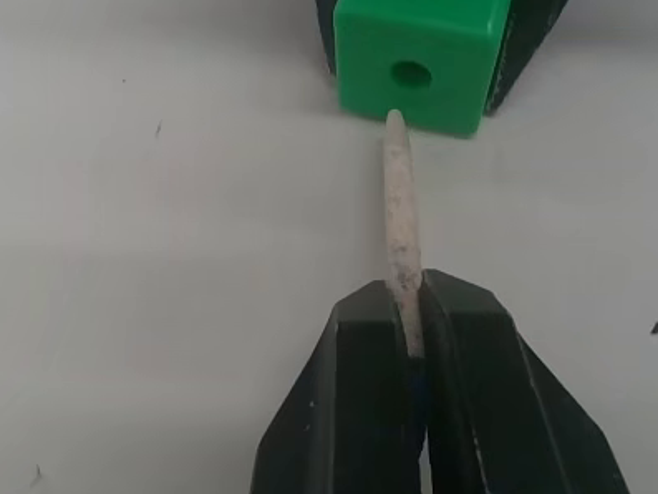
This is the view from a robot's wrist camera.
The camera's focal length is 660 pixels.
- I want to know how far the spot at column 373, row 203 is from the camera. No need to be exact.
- 5 in
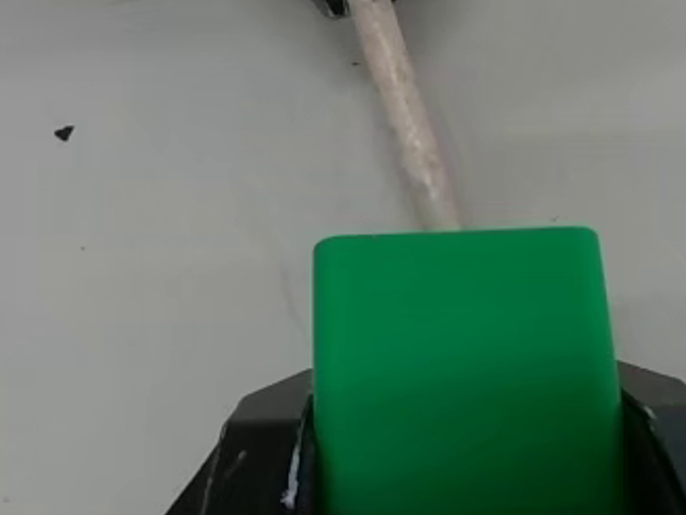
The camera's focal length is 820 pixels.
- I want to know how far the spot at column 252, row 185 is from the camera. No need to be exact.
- 4 in
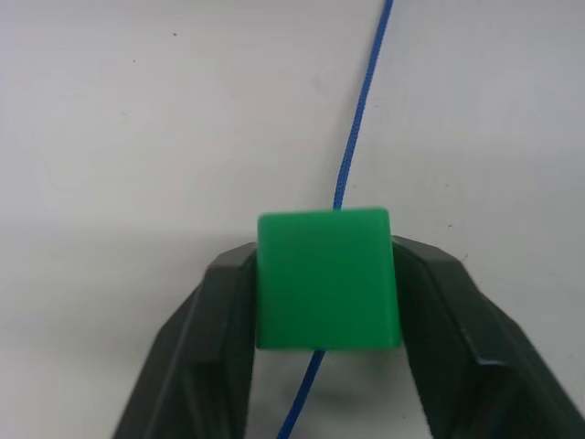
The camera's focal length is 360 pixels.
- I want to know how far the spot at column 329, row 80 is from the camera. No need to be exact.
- 5 in
